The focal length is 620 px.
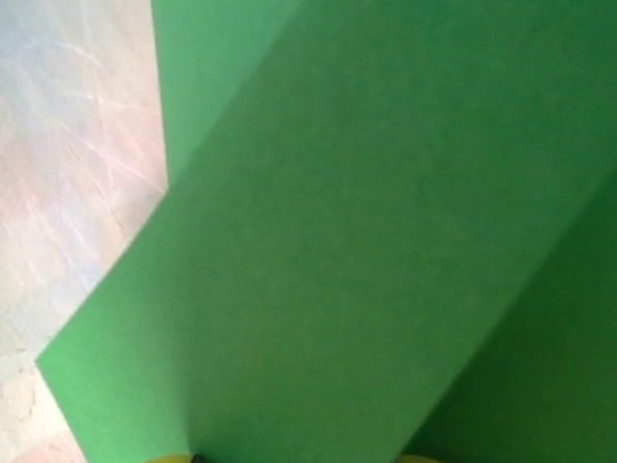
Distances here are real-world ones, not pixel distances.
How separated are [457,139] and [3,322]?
0.182m

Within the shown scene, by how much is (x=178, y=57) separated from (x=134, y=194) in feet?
0.108

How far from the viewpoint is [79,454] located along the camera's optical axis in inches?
7.57

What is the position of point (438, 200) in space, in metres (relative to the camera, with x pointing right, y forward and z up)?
(0.013, 0.065, 0.003)

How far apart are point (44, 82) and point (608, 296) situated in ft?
0.372

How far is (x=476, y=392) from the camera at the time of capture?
0.257 ft

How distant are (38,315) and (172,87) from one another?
10.6 cm

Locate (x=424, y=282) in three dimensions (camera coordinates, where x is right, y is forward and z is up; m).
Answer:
(0.013, 0.068, -0.006)

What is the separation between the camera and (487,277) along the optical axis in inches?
2.55

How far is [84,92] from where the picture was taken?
0.118m

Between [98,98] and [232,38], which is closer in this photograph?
[232,38]

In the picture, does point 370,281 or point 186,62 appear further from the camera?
point 186,62

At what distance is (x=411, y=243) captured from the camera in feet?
0.222

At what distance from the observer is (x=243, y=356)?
8.2 cm

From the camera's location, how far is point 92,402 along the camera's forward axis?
0.329 feet

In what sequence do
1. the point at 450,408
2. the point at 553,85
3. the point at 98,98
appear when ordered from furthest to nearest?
the point at 98,98, the point at 450,408, the point at 553,85

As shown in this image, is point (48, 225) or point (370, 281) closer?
point (370, 281)

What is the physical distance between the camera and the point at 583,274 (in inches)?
2.55

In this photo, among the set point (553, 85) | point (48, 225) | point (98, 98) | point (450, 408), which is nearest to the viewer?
point (553, 85)

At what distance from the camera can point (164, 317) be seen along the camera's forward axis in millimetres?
87

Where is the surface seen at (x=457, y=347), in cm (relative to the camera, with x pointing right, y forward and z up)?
(1.6, 6.8, -1.3)

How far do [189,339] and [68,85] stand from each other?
6.5cm
